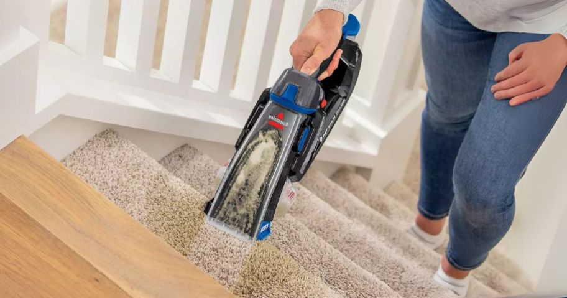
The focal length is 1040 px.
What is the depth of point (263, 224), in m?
1.52
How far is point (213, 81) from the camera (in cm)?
198.4
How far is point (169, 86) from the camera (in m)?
1.91
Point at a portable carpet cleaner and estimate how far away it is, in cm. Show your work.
Location: (283, 141)
Opposite edges: (223, 229), (359, 23)
Size in the image = √((359 − 223)² + (229 − 23)²) = 247 px
Real size ≈ 36.0 cm
Depth = focal length × real size ÷ size in the image = 1040 × 36.0 ÷ 247 = 151.6 cm
